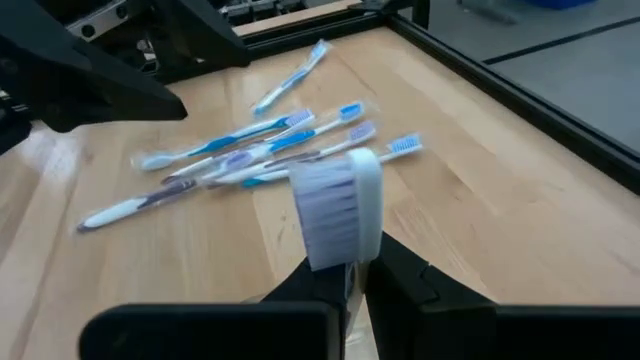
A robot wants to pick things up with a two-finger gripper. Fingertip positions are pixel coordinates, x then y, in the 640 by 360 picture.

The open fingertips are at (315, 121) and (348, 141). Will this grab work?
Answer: No

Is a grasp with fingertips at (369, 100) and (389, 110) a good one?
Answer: No

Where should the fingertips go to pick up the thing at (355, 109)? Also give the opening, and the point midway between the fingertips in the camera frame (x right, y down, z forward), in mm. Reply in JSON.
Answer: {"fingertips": [[338, 106], [367, 126]], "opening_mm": 56, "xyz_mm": [36, -77, 380]}

